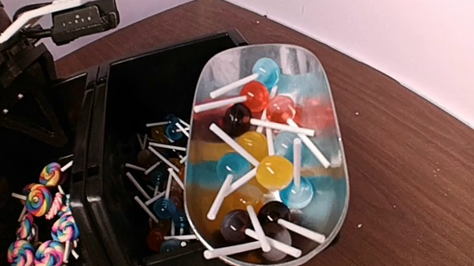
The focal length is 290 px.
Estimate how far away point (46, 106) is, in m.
0.193
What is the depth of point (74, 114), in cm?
22.1
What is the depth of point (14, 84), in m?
0.164
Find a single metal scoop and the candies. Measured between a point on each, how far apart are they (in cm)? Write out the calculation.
Single metal scoop: at (318, 89), depth ≈ 12.6 cm
Candies: at (275, 173), depth ≈ 11.3 cm
Gap across the image ≈ 4.0 cm
Depth gap = 12.6 - 11.3 = 1.3 cm
Total distance = sqrt(gap across the image^2 + depth gap^2) = sqrt(4.0^2 + 1.3^2) = 4.2 cm
